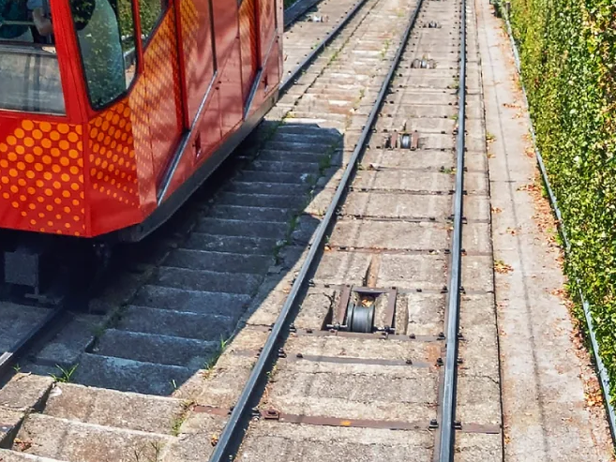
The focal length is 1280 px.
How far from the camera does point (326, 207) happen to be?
44.0 feet

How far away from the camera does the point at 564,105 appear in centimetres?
1258

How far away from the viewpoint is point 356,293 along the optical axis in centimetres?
1105

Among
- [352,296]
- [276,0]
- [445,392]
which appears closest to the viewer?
[445,392]

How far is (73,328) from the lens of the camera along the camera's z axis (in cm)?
1014

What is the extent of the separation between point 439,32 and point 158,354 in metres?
18.7

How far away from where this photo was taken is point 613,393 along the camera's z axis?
8.56 m

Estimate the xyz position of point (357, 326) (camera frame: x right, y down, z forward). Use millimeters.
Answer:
(385, 755, 10268)

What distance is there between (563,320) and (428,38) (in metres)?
16.1

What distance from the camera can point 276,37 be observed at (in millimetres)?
15522

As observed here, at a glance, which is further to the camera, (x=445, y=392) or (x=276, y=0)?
(x=276, y=0)

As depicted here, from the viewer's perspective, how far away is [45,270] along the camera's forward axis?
1064 cm

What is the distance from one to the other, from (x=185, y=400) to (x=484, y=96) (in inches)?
465

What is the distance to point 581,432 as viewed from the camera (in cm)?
873

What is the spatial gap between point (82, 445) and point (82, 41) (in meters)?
2.90

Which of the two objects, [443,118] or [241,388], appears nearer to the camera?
[241,388]

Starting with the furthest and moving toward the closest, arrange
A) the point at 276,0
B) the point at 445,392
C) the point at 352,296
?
the point at 276,0
the point at 352,296
the point at 445,392

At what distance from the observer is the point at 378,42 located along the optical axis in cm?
2519

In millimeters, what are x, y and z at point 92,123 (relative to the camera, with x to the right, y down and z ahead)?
(-1588, -792, 9274)

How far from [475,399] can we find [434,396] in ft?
0.94

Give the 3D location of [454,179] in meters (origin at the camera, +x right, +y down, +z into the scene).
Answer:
(1.62, -0.58, 14.45)

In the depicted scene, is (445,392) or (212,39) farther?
(212,39)

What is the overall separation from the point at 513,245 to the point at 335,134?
466 cm
